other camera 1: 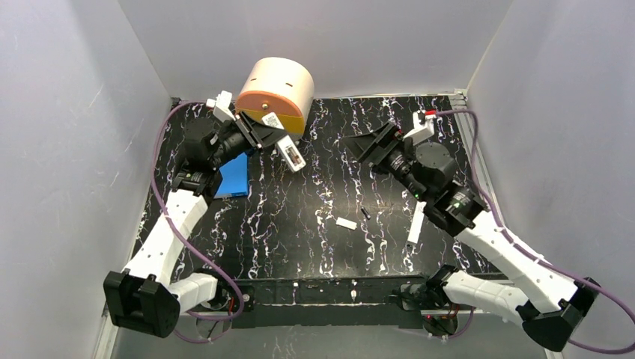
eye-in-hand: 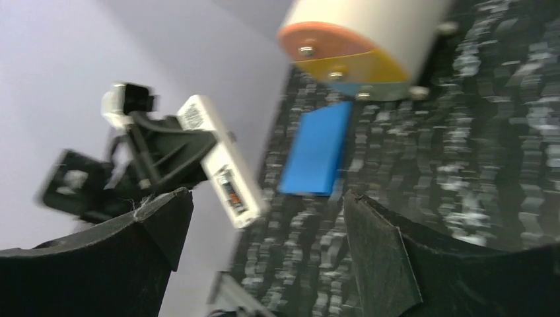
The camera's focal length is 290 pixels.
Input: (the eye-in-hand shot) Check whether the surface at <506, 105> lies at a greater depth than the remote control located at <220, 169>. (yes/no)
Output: Yes.
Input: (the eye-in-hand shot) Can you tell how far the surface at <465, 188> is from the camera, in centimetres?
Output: About 39.9 cm.
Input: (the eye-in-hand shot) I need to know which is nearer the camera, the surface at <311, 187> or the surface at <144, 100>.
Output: The surface at <144, 100>.
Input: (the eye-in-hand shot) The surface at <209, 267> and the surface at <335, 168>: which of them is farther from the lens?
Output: The surface at <209, 267>.
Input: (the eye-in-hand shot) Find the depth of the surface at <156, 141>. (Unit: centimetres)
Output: About 32.2 cm.
